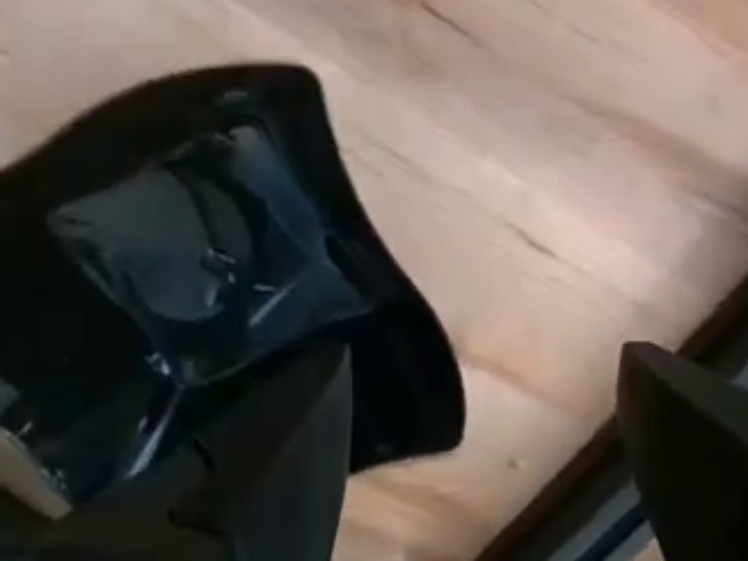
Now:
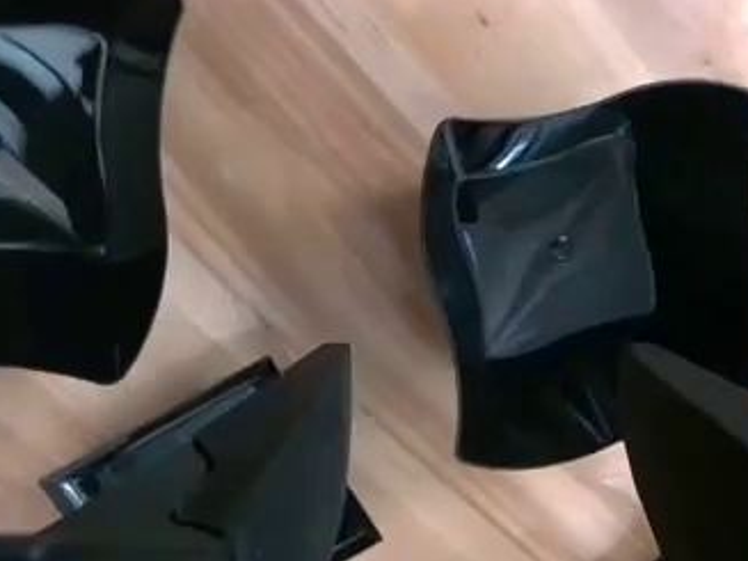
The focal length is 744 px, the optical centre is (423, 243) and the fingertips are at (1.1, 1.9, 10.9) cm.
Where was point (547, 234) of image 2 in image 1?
[192, 251]
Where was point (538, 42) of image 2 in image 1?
[73, 10]
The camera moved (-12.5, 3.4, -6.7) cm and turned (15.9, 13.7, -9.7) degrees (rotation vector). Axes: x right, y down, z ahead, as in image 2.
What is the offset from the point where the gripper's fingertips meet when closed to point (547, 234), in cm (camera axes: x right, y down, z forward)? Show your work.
In image 1: (192, 251)
Lens distortion: small
With the camera's turn undone = (192, 251) rotated by (-15.9, -13.7, 9.7) degrees = (-54, 414)
Shift in x = -54 - 547 = -601 px
Pixels from centre = -54 - 423 = -477 px
Depth = (focal length · move right - pixels from centre · move ahead) / shift = (744 · (-12.5) - (-477) · (-6.7)) / (-601) = (-9300 - 3195.9) / (-601) = -12495.9 / (-601) = 20.8 cm
Right of the camera = (x - centre x) · depth / focal length = (547 - 423) · 20.8 / 744 = 3.5 cm
Down from the camera = (y - centre y) · depth / focal length = (234 - 243) · 20.8 / 744 = -0.3 cm
Offset = (right, down, depth) - fingertips = (3.5, -0.3, 20.8) - (1.1, 1.9, 10.9) = (2.4, -2.2, 9.9) cm
If I closed now, would that point be between the fingertips? no
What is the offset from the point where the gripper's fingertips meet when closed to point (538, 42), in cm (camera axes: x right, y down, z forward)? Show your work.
In image 1: (73, 10)
Lens distortion: small
With the camera's turn undone = (73, 10) rotated by (-15.9, -13.7, 9.7) degrees = (-111, 131)
Shift in x = -111 - 538 = -649 px
Pixels from centre = -111 - 423 = -534 px
Depth = (focal length · move right - pixels from centre · move ahead) / shift = (744 · (-12.5) - (-534) · (-6.7)) / (-649) = (-9300 - 3577.8) / (-649) = -12877.8 / (-649) = 19.8 cm
Right of the camera = (x - centre x) · depth / focal length = (538 - 423) · 19.8 / 744 = 3.1 cm
Down from the camera = (y - centre y) · depth / focal length = (42 - 243) · 19.8 / 744 = -5.3 cm
Offset = (right, down, depth) - fingertips = (3.1, -5.3, 19.8) - (1.1, 1.9, 10.9) = (2.0, -7.2, 8.9) cm
If I closed now, would that point be between the fingertips? no
